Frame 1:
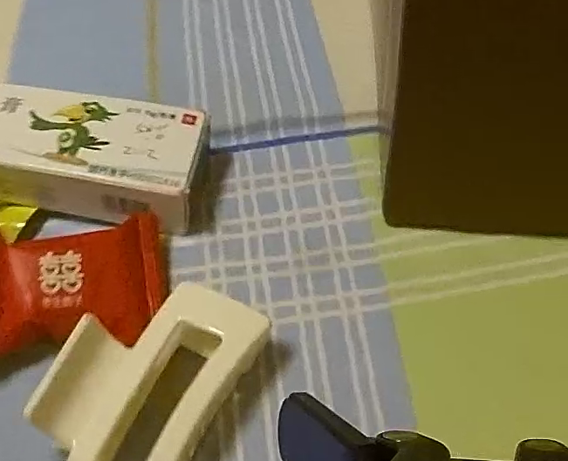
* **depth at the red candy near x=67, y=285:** 8 in
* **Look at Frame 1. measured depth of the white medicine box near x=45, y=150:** 9 in
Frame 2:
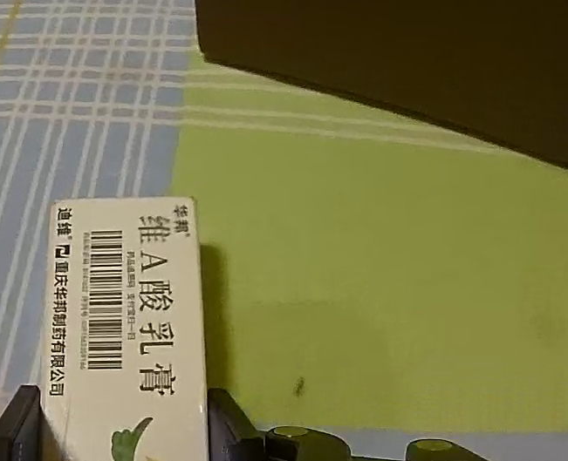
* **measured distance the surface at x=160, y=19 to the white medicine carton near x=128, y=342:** 6 in
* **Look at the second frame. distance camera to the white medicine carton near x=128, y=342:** 5 in
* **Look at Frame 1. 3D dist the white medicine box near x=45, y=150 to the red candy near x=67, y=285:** 2 in
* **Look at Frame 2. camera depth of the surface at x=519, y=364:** 7 in
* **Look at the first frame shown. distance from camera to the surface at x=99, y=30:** 11 in
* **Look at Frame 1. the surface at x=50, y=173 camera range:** 8 in
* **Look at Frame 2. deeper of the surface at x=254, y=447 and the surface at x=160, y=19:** the surface at x=160, y=19
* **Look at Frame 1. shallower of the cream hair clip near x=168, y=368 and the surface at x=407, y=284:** the cream hair clip near x=168, y=368
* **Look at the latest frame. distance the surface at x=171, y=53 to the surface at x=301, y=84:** 2 in
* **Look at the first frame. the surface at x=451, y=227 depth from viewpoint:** 9 in
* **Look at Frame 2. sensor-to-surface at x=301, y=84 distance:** 9 in
